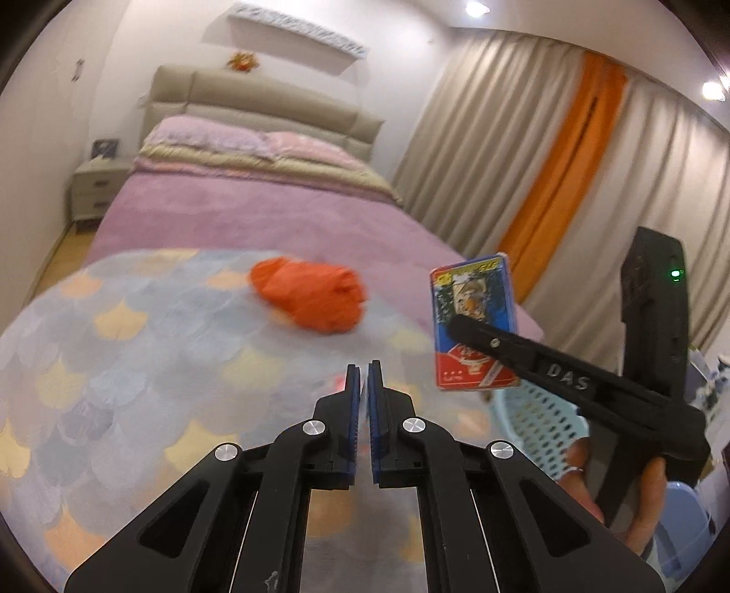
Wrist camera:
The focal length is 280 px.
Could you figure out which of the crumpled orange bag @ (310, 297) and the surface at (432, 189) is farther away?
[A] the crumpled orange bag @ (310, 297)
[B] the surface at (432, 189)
B
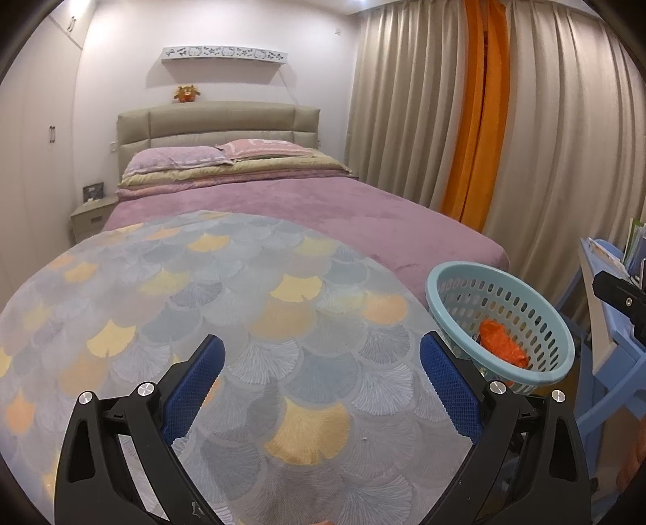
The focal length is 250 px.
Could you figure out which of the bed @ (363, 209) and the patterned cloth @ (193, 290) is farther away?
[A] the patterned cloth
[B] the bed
B
